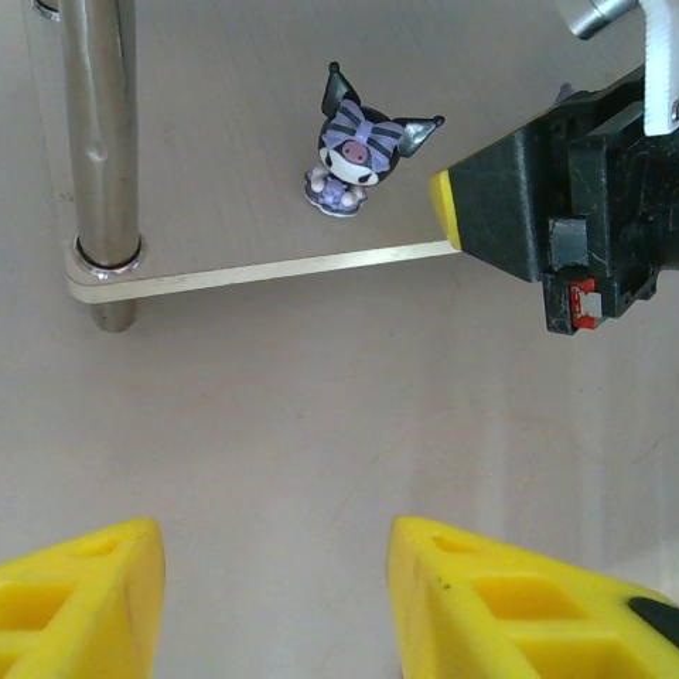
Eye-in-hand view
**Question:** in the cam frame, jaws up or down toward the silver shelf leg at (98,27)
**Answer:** up

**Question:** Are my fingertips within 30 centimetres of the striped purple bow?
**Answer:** yes

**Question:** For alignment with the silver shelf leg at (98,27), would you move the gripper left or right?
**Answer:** left

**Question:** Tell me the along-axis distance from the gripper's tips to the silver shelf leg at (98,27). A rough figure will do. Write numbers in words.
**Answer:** nine centimetres

